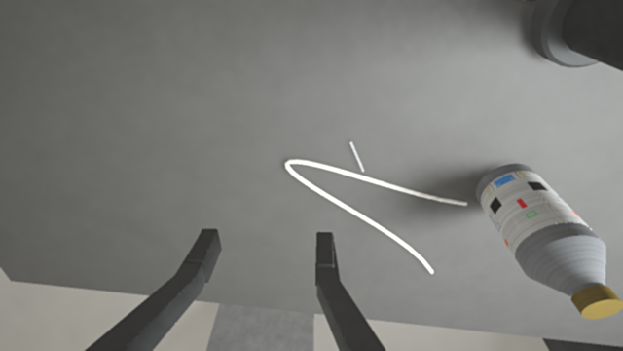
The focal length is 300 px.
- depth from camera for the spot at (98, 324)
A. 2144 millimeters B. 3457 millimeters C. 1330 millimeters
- A. 2144 millimeters
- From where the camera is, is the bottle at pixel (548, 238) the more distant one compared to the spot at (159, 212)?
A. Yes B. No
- B. No
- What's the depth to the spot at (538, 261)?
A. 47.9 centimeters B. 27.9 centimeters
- B. 27.9 centimeters
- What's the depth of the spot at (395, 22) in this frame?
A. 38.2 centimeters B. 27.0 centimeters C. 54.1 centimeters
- B. 27.0 centimeters
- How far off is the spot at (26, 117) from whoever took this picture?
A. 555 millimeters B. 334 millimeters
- B. 334 millimeters
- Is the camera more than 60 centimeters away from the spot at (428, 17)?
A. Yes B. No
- B. No
